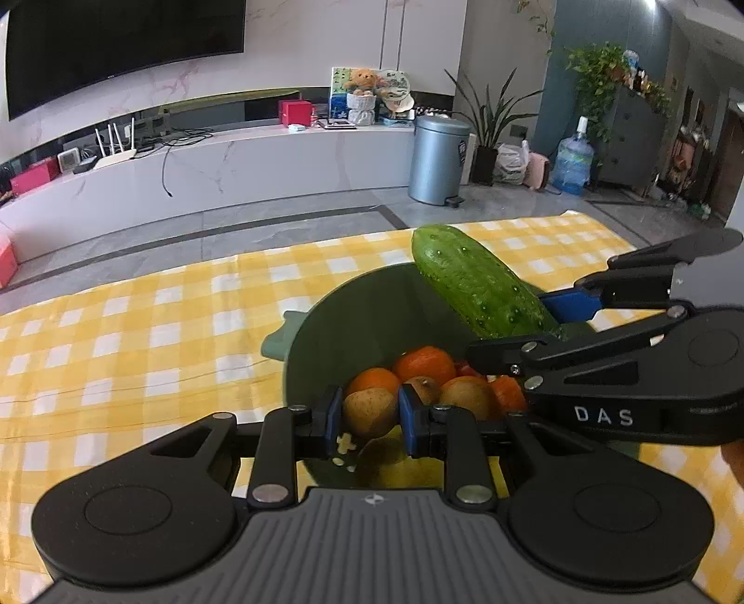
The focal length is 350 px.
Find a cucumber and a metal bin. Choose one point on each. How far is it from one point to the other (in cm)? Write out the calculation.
Cucumber: at (474, 279), depth ≈ 15.9 cm
Metal bin: at (437, 158), depth ≈ 143.1 cm
Gap in the image plane ≈ 70.6 cm
Depth gap = 143.1 − 15.9 = 127.2 cm
Distance = √(gap in the image plane² + depth gap²) = √(70.6² + 127.2²) = 145.5 cm
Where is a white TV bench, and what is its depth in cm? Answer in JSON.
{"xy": [233, 163], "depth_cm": 129.1}
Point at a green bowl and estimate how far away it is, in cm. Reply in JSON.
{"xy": [372, 316], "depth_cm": 22.7}
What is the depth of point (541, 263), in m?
0.422
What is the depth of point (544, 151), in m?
2.192
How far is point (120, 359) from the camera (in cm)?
24.2
